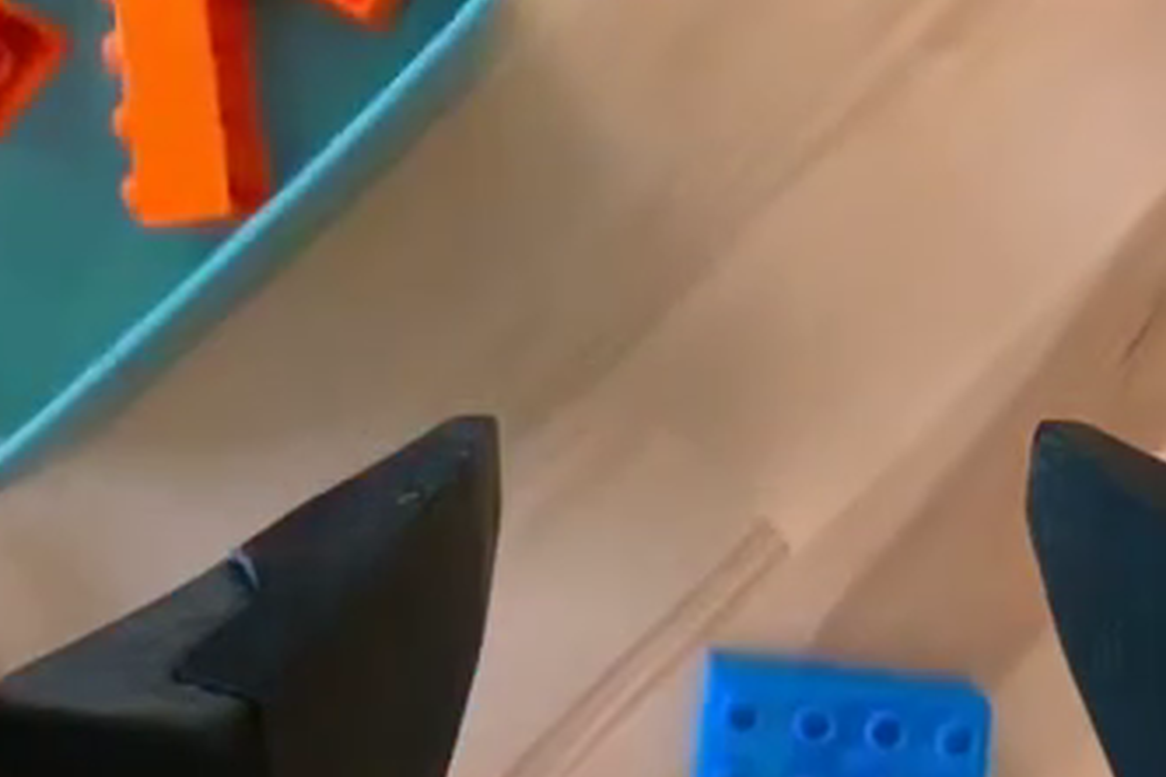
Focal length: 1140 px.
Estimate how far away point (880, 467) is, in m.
0.282
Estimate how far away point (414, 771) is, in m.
0.083
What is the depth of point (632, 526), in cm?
28.1
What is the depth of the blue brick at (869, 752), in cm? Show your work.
True span ≈ 6.8 cm
Edge pixels: (697, 732), (986, 766)
Span in the image = √((986 - 697)² + (766 - 732)²) = 291 px
Distance from the camera = focal length · true span / span in the image = 1140 · 6.8 / 291 = 26.6 cm
